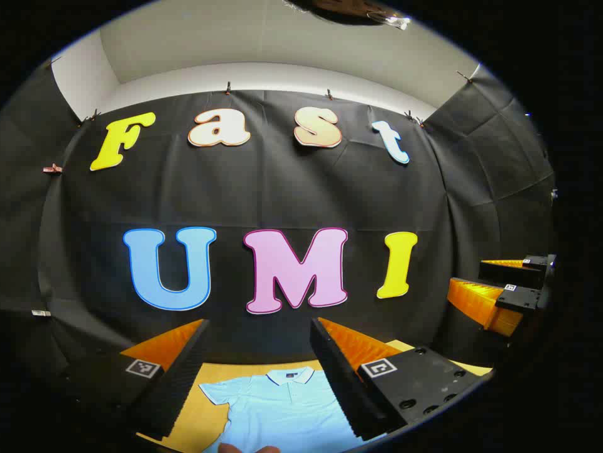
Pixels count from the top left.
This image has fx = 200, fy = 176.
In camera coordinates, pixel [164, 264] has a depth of 53.6 centimeters.
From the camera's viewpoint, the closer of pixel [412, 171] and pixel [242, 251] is pixel [242, 251].
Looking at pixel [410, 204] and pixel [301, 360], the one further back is pixel [410, 204].
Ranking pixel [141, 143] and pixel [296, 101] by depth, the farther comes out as pixel [296, 101].
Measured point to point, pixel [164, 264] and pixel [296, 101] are 91.7 centimeters apart.
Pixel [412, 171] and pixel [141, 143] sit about 121.2 centimeters from each other.
